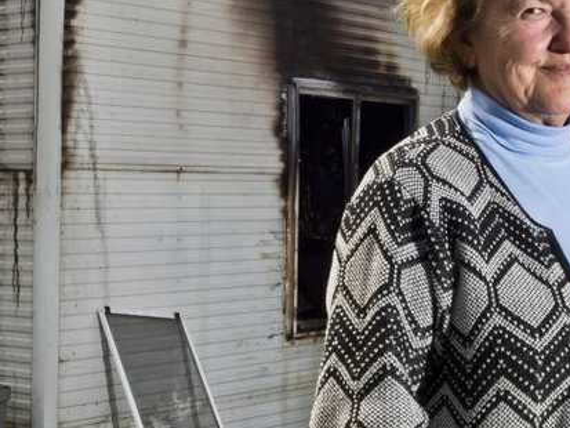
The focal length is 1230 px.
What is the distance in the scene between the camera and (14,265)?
513 centimetres

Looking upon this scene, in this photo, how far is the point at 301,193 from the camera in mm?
6872

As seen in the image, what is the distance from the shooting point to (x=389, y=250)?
5.91ft

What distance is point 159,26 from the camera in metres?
5.54

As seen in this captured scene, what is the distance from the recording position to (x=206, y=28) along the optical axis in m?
5.75

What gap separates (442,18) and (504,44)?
0.13 metres

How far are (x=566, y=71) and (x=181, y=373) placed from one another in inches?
151

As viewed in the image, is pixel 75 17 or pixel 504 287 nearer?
pixel 504 287

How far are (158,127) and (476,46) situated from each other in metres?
3.56

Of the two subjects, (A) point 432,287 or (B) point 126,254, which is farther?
(B) point 126,254

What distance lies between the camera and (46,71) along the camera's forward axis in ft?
16.6

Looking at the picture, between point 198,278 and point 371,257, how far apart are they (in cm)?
401

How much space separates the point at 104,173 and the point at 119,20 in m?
0.66

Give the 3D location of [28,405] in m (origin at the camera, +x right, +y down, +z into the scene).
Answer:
(-1.04, 0.78, 5.06)

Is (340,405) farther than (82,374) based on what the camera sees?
No

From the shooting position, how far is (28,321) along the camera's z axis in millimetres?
5093

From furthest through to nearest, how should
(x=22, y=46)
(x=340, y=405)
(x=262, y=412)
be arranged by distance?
(x=262, y=412), (x=22, y=46), (x=340, y=405)

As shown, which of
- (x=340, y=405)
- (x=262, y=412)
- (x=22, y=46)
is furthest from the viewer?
(x=262, y=412)

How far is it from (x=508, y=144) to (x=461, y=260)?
0.29 m

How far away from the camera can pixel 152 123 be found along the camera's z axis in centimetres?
553

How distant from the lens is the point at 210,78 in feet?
19.0

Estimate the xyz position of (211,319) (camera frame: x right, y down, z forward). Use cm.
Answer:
(-34, 50, 585)

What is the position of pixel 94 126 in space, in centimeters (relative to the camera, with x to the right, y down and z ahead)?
(-80, -37, 524)
